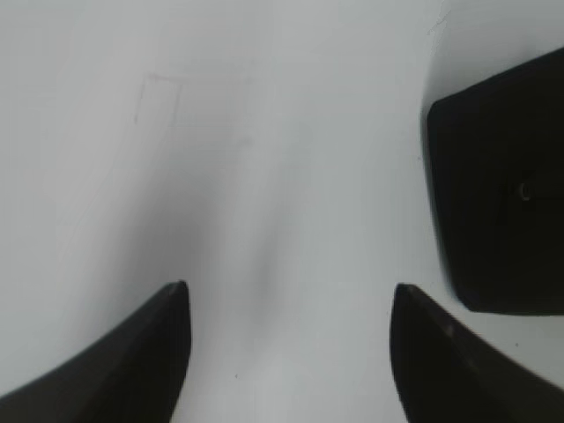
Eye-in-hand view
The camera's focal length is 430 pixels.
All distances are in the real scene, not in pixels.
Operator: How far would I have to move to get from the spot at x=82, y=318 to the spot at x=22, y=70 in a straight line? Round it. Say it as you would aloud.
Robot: Seventeen centimetres.
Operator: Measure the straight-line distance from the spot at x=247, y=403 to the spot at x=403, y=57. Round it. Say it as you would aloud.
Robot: Twenty-six centimetres.
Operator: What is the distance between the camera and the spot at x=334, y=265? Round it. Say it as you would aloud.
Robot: Twenty-nine centimetres.
